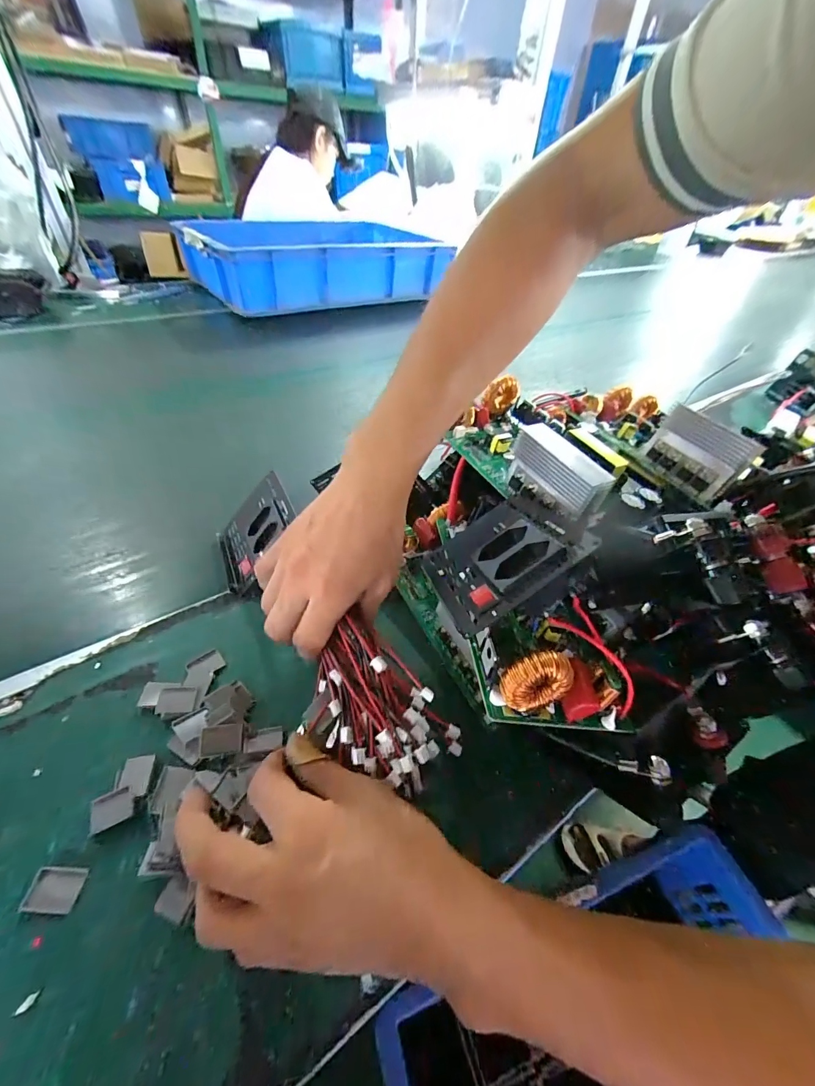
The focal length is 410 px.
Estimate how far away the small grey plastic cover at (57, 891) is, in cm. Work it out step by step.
Endpoints: (19, 911), (88, 870)
True size ≈ 4.3 cm
Size in pixels = √((88 - 19)² + (911 - 870)²) = 80 px
Distance = focal length · true size / size in pixels = 410 · 4.3 / 80 = 22.0 cm
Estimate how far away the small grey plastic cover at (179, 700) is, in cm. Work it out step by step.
Endpoints: (155, 705), (197, 705)
True size ≈ 3.0 cm
Size in pixels = 197 - 155 = 42 px
Distance = focal length · true size / size in pixels = 410 · 3.0 / 42 = 29.3 cm
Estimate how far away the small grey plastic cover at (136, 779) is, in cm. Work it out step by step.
Endpoints: (139, 756), (139, 798)
True size ≈ 2.6 cm
Size in pixels = 798 - 756 = 42 px
Distance = focal length · true size / size in pixels = 410 · 2.6 / 42 = 25.4 cm
